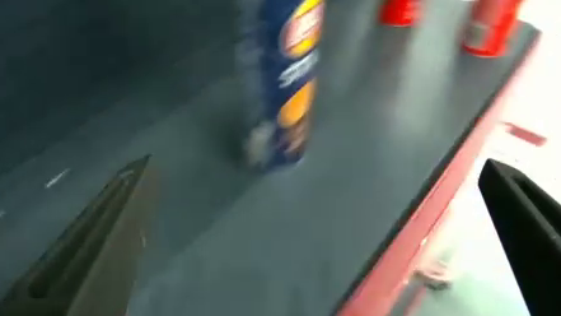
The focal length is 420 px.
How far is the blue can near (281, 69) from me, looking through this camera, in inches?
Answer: 13.3
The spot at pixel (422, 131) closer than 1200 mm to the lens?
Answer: yes
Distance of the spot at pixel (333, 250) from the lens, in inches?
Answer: 14.5
